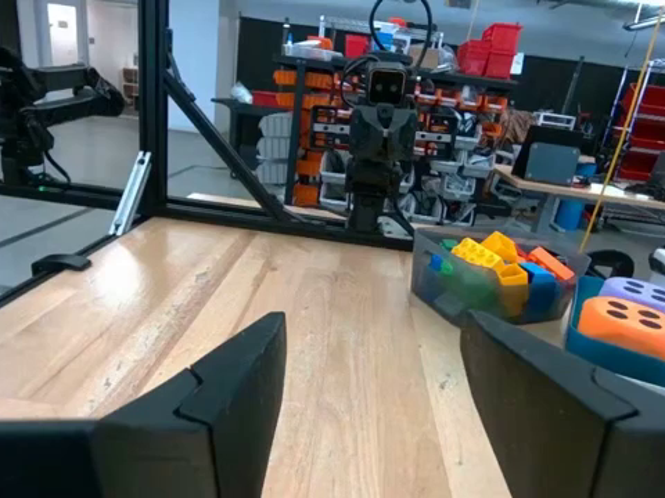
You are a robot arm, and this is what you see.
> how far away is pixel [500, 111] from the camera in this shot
Its depth is about 2189 mm.
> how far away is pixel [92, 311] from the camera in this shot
Its depth is about 450 mm.
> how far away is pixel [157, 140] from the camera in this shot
Its depth is about 716 mm.
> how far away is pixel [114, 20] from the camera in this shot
Its depth is about 4840 mm.
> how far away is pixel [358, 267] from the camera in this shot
Its depth is about 659 mm.
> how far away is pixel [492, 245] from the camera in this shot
Its depth is about 578 mm.
